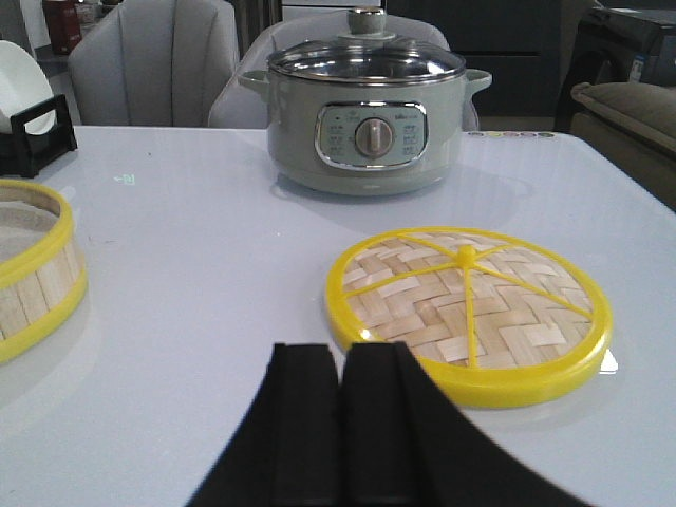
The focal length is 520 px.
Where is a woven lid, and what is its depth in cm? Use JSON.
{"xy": [501, 319], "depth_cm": 36.3}
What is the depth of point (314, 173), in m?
0.587
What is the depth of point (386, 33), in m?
0.620
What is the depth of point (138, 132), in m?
0.844
